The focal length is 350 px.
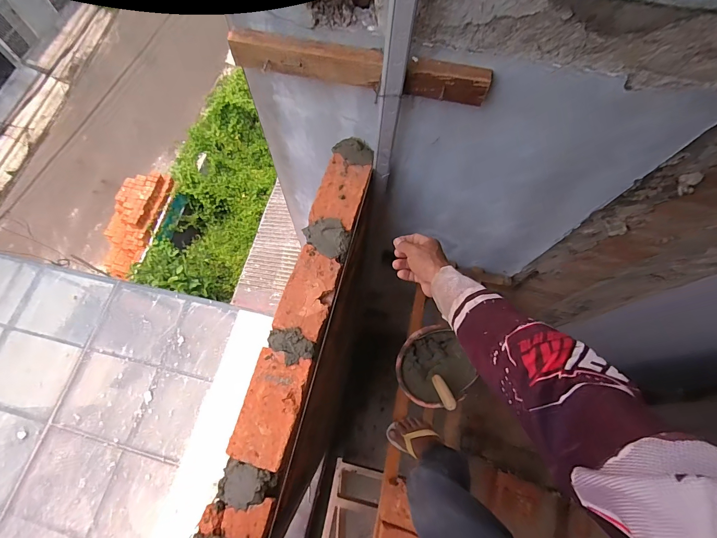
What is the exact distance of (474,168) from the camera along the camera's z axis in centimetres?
82.7

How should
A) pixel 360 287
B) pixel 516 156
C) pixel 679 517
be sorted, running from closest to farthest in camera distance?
pixel 679 517 → pixel 516 156 → pixel 360 287

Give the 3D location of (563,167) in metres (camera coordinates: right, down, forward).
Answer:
(0.445, -0.220, 0.749)

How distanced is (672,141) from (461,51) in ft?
1.347

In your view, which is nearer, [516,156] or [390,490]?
[516,156]

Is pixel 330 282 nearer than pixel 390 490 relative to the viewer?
Yes

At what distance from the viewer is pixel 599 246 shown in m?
1.016

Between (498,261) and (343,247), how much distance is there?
0.723 meters

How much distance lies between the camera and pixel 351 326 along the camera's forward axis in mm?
2712

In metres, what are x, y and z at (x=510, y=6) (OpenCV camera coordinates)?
(0.213, -0.368, 0.484)

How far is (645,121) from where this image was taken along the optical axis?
23.14 inches

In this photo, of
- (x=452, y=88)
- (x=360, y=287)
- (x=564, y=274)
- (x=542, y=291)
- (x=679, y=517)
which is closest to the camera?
(x=679, y=517)

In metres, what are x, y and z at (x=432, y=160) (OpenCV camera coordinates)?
(0.179, -0.261, 0.831)

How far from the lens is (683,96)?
1.755ft

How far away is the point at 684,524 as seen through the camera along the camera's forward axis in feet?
0.657

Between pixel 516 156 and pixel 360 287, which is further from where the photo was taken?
pixel 360 287

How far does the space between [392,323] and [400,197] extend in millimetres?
1805

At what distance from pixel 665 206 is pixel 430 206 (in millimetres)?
551

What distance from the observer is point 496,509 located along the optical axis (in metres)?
2.123

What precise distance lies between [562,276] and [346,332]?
1.769 meters

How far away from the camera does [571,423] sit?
0.319 m

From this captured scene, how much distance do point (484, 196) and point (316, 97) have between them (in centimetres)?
49.8

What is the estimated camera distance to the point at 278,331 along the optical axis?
67.4 cm
